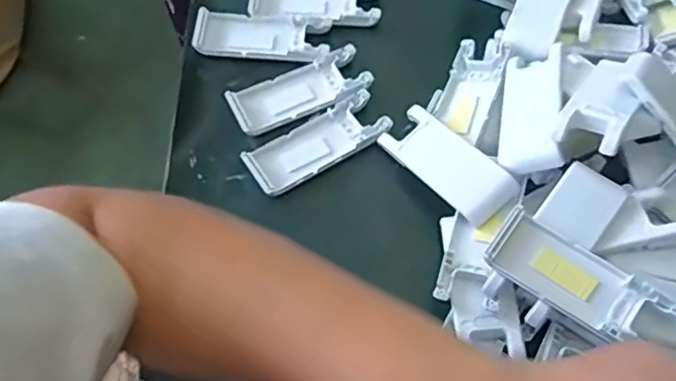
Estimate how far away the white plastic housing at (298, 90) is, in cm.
44.3
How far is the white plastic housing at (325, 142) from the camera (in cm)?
42.5
